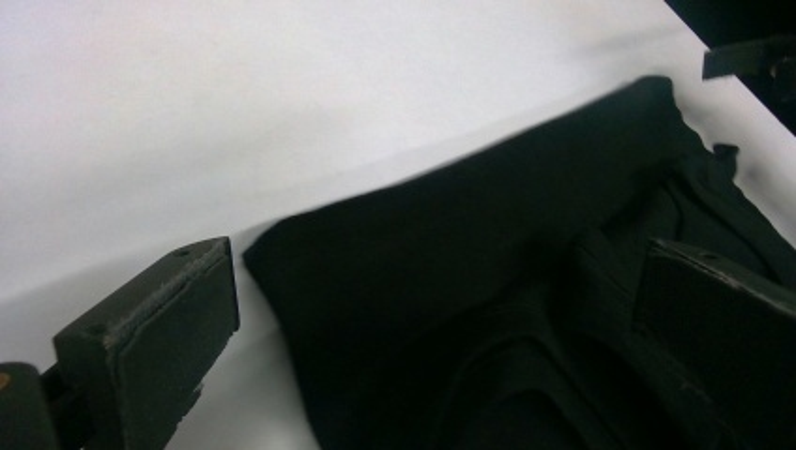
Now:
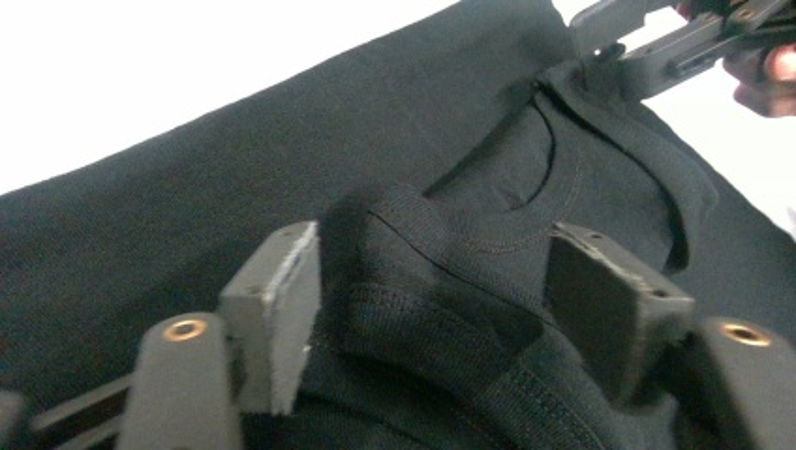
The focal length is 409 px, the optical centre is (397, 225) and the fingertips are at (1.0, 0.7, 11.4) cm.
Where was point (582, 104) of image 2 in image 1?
[705, 193]
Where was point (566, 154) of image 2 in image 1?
[688, 230]
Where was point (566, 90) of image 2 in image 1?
[693, 180]
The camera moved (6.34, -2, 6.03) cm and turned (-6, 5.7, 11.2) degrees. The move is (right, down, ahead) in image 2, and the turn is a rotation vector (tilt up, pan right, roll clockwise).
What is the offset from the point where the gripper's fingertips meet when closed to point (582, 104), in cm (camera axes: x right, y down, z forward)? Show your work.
In image 1: (705, 193)
Lens distortion: small
Corrected for the turn = (705, 193) rotated by (6, -5.7, -11.2) degrees = (636, 100)
Parallax in x = 636 - 582 = 54 px
Pixels from centre = 636 - 397 = 239 px
Depth = (focal length * move right - pixels from centre * move ahead) / parallax = (409 * 6.34 - 239 * 6.03) / 54 = (2593.06 - 1441.17) / 54 = 1151.89 / 54 = 21.3 cm
Right of the camera = (x - centre x) * depth / focal length = (582 - 397) * 21.3 / 409 = 9.6 cm
Down from the camera = (y - centre y) * depth / focal length = (104 - 225) * 21.3 / 409 = -6.3 cm
Offset = (right, down, depth) - fingertips = (9.6, -6.3, 21.3) - (1.0, 0.7, 11.4) = (8.6, -7.0, 9.9) cm
Between the fingers? no
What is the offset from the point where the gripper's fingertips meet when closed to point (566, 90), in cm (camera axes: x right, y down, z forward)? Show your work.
In image 1: (693, 180)
Lens distortion: small
Corrected for the turn = (693, 180) rotated by (6, -5.7, -11.2) degrees = (624, 89)
Parallax in x = 624 - 566 = 58 px
Pixels from centre = 624 - 397 = 227 px
Depth = (focal length * move right - pixels from centre * move ahead) / parallax = (409 * 6.34 - 227 * 6.03) / 58 = (2593.06 - 1368.81) / 58 = 1224.25 / 58 = 21.1 cm
Right of the camera = (x - centre x) * depth / focal length = (566 - 397) * 21.1 / 409 = 8.7 cm
Down from the camera = (y - centre y) * depth / focal length = (90 - 225) * 21.1 / 409 = -7.0 cm
Offset = (right, down, depth) - fingertips = (8.7, -7.0, 21.1) - (1.0, 0.7, 11.4) = (7.7, -7.7, 9.7) cm
Between the fingers? no
